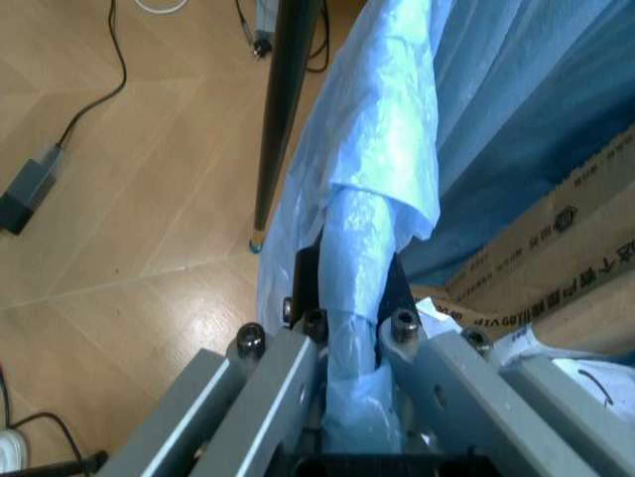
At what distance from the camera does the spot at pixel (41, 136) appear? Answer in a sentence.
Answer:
The spot at pixel (41, 136) sits about 782 millimetres away.
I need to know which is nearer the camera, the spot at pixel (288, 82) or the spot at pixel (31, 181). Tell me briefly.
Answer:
Should be the spot at pixel (288, 82).
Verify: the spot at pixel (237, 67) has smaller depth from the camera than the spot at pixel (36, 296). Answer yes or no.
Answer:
no
